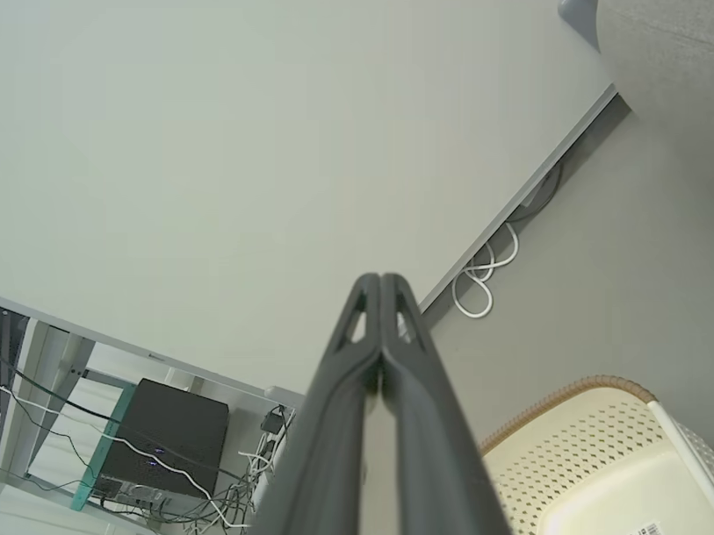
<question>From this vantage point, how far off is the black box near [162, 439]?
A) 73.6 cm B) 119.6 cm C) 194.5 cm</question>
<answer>C)</answer>
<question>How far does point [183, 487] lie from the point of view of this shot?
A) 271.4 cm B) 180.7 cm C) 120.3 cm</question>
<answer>B)</answer>
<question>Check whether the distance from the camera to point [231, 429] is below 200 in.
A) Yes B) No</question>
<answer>A)</answer>
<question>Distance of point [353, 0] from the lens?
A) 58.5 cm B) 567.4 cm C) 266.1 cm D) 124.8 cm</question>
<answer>A)</answer>
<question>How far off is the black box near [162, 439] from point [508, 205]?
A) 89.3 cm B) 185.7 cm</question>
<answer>B)</answer>
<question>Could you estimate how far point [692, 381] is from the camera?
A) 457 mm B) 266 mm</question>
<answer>A)</answer>
